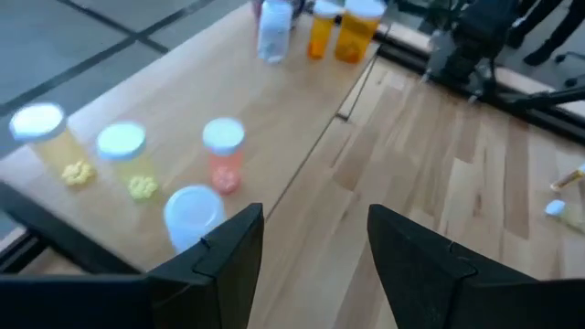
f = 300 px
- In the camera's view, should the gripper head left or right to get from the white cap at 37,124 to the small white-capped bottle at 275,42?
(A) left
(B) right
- (B) right
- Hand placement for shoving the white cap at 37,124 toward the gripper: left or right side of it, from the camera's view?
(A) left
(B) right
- (A) left
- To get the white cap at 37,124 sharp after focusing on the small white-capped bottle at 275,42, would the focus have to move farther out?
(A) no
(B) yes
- (A) no
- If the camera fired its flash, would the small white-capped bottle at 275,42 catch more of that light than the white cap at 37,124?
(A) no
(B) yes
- (A) no
